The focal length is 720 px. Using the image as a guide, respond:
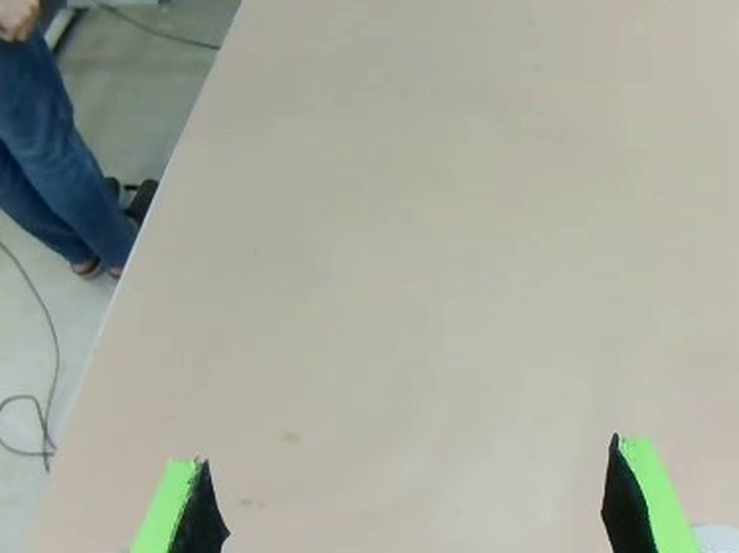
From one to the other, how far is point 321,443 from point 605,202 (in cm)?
30.8

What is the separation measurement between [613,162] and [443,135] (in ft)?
0.510

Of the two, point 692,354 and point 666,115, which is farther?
point 666,115

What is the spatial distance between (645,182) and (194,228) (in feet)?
1.317

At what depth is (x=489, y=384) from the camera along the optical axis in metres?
0.531

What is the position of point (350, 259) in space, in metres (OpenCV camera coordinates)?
(-0.015, -0.014, 0.594)

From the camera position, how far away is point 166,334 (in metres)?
0.585

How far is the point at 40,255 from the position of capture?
5.919ft

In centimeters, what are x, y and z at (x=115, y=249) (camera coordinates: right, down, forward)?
(-58.6, -6.0, 158.6)

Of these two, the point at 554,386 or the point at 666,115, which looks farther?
the point at 666,115

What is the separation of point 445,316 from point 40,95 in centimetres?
95.4

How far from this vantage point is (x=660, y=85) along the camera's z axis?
0.636 m

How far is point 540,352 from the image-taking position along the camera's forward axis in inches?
21.14

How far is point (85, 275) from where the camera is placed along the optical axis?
5.737 feet

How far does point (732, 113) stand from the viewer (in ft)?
2.006

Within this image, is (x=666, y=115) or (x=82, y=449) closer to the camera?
(x=82, y=449)

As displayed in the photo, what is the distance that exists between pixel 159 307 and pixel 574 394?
0.349 meters

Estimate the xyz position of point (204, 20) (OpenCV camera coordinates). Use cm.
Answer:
(-52.6, -82.2, 216.1)

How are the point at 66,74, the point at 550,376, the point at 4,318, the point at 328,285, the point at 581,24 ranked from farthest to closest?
the point at 66,74 → the point at 4,318 → the point at 581,24 → the point at 328,285 → the point at 550,376

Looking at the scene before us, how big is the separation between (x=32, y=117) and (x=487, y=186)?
0.929m

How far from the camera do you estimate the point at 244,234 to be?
621 mm

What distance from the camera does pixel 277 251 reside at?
1.995 ft

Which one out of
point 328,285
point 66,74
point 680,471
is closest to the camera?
point 680,471
